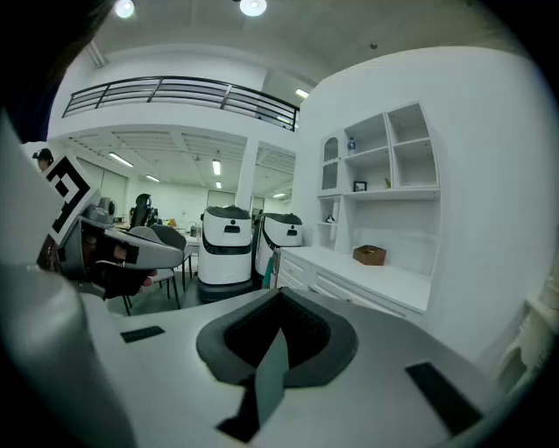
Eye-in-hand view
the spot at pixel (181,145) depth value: 237.6 cm
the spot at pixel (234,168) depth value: 376.7 cm
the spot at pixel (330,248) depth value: 127.1 cm
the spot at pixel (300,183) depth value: 219.8 cm
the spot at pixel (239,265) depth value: 138.9 cm
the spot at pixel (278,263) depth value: 127.2 cm
